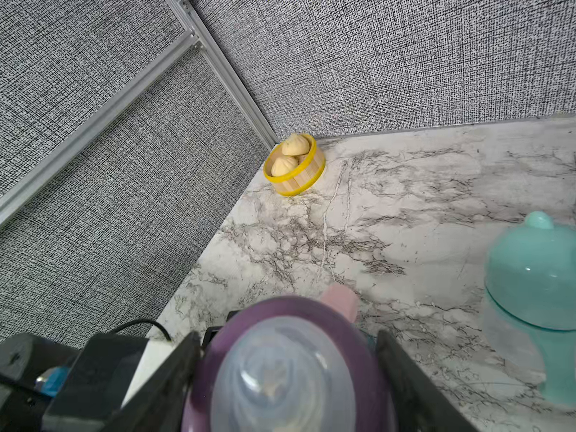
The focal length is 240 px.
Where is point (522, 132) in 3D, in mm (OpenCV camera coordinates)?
(410, -136, 417)

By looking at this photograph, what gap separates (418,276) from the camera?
14.84 inches

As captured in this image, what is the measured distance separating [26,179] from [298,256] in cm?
58.1

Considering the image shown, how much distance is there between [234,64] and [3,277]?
75.6cm

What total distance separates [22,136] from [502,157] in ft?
3.04

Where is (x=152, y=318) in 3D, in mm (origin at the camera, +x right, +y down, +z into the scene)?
(-399, 281, 718)

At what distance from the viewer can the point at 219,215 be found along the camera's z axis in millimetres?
836

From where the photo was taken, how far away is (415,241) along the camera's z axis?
1.350 ft

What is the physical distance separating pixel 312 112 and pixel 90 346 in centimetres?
72.0

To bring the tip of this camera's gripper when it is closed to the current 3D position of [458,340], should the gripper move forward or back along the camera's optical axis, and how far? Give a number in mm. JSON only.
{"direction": "forward", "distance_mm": 212}

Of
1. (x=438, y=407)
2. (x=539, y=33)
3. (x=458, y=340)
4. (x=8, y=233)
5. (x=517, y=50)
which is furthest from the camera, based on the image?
(x=8, y=233)

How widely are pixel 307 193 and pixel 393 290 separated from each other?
323 mm

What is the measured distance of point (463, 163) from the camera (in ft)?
1.47

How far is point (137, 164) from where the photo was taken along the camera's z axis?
65.1 cm

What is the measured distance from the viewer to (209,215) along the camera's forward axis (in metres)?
0.81

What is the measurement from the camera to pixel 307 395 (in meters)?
0.07

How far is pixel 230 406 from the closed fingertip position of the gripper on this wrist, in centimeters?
3.0

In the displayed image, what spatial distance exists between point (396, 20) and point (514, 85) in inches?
8.88

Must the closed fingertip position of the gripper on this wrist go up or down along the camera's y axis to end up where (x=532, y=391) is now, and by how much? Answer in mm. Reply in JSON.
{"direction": "down", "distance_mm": 121}

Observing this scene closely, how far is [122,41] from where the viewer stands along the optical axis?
0.60 m

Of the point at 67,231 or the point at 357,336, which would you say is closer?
the point at 357,336

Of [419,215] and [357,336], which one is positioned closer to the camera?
[357,336]

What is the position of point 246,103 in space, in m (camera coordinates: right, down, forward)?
(-0.145, -0.364, 0.828)

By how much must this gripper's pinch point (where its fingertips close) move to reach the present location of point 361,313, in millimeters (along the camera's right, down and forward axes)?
(117, 97, 295)

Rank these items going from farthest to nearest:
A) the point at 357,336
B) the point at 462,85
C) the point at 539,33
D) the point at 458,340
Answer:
the point at 462,85 > the point at 539,33 > the point at 458,340 > the point at 357,336

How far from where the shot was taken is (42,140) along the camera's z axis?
0.52 m

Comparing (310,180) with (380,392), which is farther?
(310,180)
